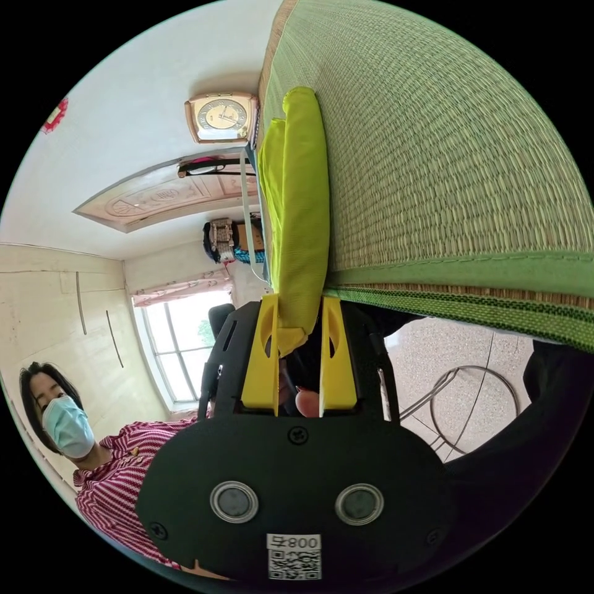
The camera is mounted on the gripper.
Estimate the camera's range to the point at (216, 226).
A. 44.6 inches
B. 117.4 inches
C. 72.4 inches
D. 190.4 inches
C
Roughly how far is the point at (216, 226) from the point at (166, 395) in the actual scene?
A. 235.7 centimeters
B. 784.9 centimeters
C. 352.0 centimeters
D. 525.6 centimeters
C
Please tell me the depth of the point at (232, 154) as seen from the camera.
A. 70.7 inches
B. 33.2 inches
B
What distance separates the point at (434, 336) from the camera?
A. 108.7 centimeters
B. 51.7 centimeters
B
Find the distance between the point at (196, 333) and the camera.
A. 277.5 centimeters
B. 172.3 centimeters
A
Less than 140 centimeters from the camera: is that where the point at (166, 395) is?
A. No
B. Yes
A
